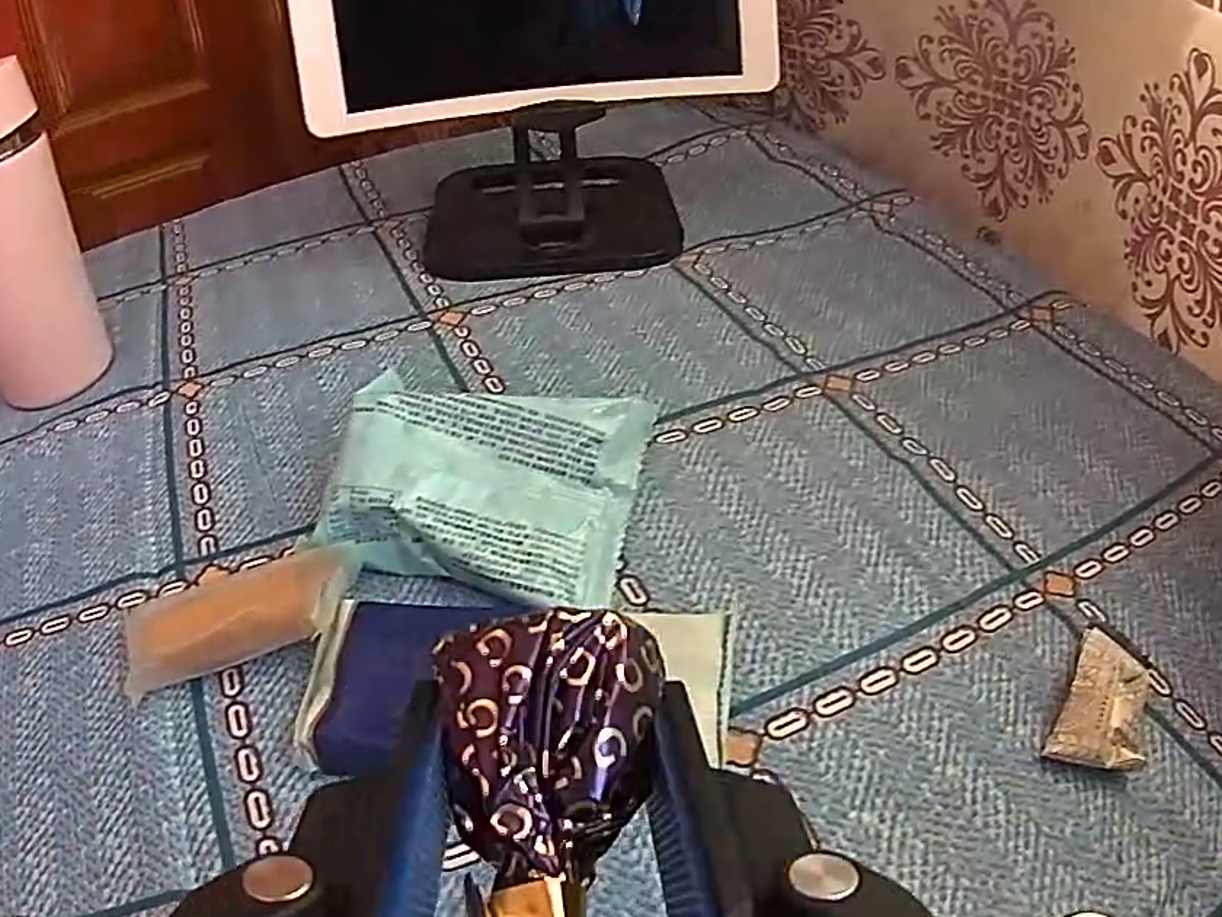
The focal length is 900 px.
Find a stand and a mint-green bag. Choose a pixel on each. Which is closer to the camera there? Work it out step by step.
Stand: pixel (554, 227), depth ≈ 44.6 cm
Mint-green bag: pixel (495, 481), depth ≈ 28.2 cm
Depths: 28.2 < 44.6
Closer: mint-green bag
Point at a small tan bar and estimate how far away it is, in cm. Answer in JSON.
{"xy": [226, 619], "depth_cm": 25.3}
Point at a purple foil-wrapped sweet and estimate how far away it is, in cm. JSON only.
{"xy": [553, 772], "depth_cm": 10.2}
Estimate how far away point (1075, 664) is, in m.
0.235
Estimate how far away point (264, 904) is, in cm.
7.2
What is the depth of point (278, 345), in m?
0.410
